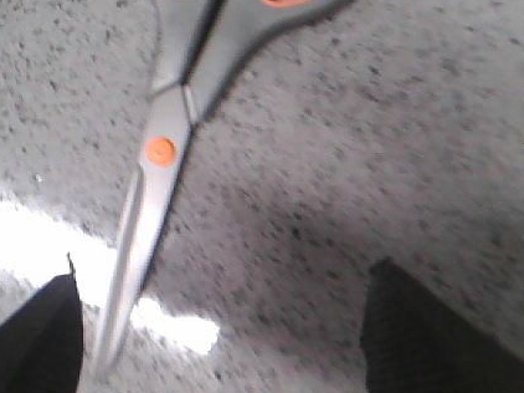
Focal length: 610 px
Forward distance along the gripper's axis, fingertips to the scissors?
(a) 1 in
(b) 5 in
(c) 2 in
b

